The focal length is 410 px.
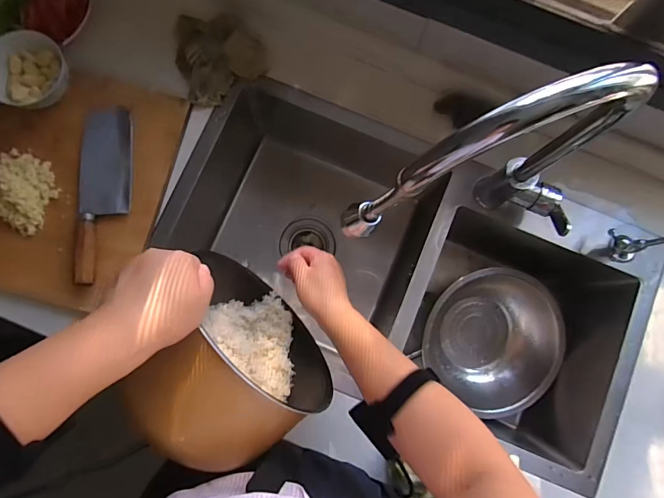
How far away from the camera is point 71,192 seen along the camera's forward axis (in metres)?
0.61

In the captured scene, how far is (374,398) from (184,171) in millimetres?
438

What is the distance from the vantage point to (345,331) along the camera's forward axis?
1.529ft

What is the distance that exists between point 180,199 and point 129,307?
1.117 feet

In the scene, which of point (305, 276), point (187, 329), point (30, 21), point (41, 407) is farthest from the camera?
point (30, 21)

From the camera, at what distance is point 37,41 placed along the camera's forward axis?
1.960 ft

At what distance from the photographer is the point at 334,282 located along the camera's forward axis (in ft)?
1.64

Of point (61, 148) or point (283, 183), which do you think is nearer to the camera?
point (61, 148)

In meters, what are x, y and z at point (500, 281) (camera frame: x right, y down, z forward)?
(0.317, 0.062, 0.776)

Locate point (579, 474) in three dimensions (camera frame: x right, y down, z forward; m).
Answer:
(0.358, 0.327, 0.596)

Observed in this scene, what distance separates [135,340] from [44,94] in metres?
0.48

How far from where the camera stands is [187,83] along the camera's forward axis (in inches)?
25.21

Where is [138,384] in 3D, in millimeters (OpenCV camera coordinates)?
(-175, 122, 368)

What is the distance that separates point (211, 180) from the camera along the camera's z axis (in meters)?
0.69

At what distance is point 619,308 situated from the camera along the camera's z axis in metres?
0.66

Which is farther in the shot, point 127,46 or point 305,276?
point 127,46

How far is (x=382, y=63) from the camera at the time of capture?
0.67 m

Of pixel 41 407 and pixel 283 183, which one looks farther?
pixel 283 183

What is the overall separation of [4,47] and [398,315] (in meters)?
0.69

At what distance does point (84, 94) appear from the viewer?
61.6cm

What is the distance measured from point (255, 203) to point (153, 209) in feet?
1.31

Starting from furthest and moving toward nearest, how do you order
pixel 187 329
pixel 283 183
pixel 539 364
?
pixel 283 183
pixel 539 364
pixel 187 329

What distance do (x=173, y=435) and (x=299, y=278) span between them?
214 mm
